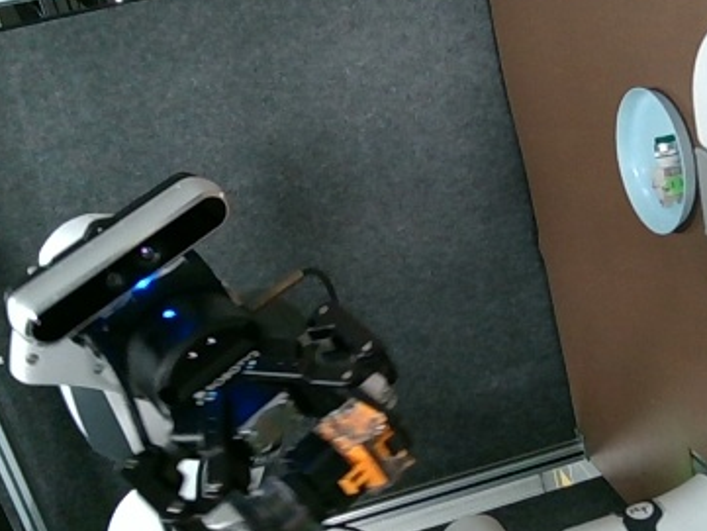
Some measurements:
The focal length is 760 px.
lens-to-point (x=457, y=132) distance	159 cm.
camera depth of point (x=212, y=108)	160 cm.
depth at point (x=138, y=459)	47 cm.
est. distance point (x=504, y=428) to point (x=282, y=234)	66 cm.
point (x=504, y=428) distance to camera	170 cm.
